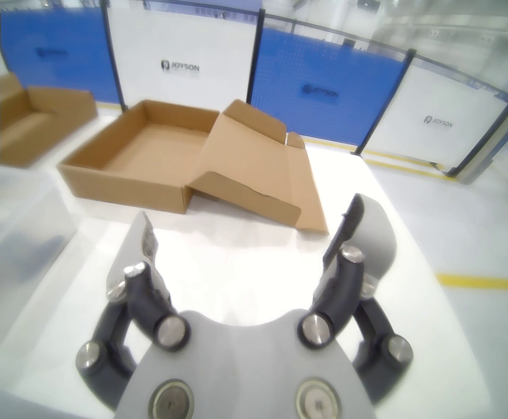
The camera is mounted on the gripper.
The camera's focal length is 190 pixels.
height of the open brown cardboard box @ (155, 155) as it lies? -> approx. 3.6 in
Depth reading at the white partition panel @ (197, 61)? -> approx. 75.9 in
